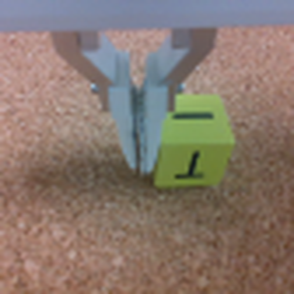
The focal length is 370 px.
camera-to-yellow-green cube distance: 0.163 m
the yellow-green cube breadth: 0.031 m
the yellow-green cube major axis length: 0.043 m
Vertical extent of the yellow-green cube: 0.040 m
